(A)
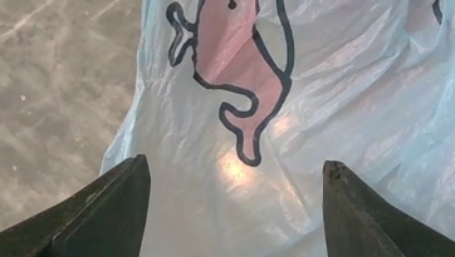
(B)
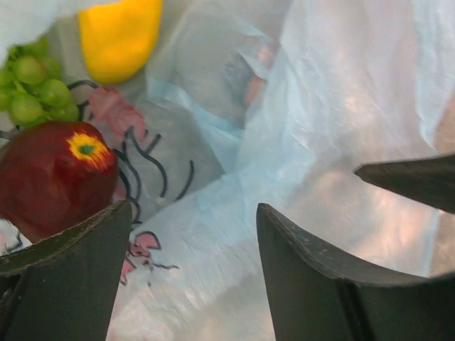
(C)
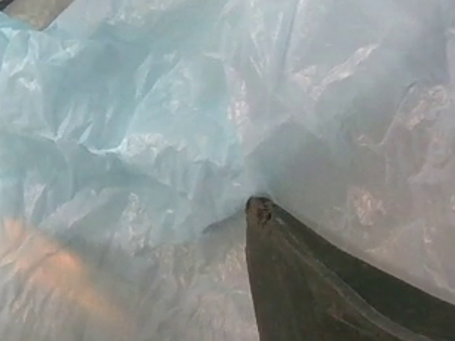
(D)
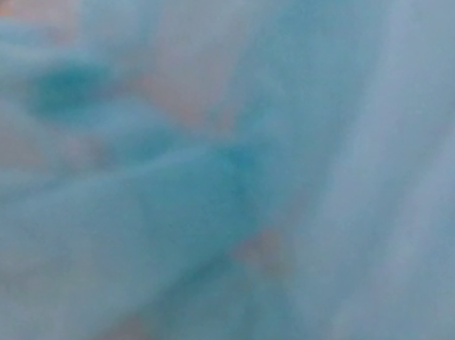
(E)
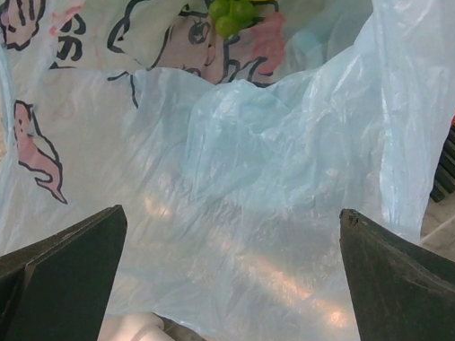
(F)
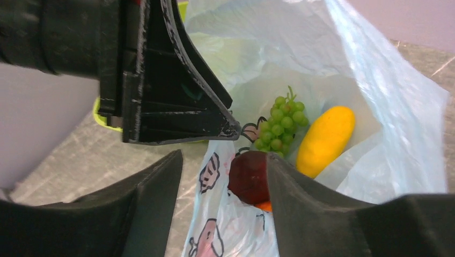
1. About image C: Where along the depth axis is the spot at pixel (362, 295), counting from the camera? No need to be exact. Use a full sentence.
The z-distance from the camera to the spot at pixel (362, 295) is 9 cm.
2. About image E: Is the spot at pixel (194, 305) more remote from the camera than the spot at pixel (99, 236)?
Yep.
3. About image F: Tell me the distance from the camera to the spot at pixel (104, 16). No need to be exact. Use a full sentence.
The distance from the camera to the spot at pixel (104, 16) comes out to 12 cm.
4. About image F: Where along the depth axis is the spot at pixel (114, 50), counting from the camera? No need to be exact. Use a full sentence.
The spot at pixel (114, 50) has a depth from the camera of 13 cm.
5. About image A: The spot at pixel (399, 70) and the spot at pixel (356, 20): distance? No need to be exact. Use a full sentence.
In the real scene, the spot at pixel (399, 70) and the spot at pixel (356, 20) are separated by 2 cm, point to point.
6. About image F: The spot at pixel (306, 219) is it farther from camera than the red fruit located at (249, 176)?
Nope.
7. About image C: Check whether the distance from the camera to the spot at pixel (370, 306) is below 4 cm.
Nope.
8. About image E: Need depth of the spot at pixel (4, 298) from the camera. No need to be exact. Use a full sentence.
Relative to the camera, the spot at pixel (4, 298) sits at a depth of 8 cm.
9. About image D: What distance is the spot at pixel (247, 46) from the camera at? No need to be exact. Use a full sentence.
From the lens, the spot at pixel (247, 46) is about 13 cm away.
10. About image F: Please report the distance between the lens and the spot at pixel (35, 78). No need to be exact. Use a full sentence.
The spot at pixel (35, 78) lies at roughly 49 cm from the camera.
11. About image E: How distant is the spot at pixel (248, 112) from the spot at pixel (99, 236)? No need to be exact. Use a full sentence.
The estimated distance from the spot at pixel (248, 112) to the spot at pixel (99, 236) is 11 cm.
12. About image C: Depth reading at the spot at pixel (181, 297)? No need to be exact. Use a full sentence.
Along the camera's viewing axis, the spot at pixel (181, 297) is 19 cm out.
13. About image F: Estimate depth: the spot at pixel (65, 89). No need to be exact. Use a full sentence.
The spot at pixel (65, 89) lies at roughly 54 cm from the camera.
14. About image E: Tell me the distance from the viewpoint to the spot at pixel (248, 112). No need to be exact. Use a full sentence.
The spot at pixel (248, 112) appears at a camera distance of 20 cm.
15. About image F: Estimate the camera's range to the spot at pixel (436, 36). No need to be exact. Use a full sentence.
Judging by eye, the spot at pixel (436, 36) is 40 cm from the camera.
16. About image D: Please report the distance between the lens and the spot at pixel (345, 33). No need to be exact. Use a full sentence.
Along the camera's viewing axis, the spot at pixel (345, 33) is 13 cm out.
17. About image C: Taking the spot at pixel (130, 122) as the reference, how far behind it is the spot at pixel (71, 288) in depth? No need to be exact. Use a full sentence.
Seen from the camera, the spot at pixel (71, 288) lies further off than the spot at pixel (130, 122) by about 4 cm.
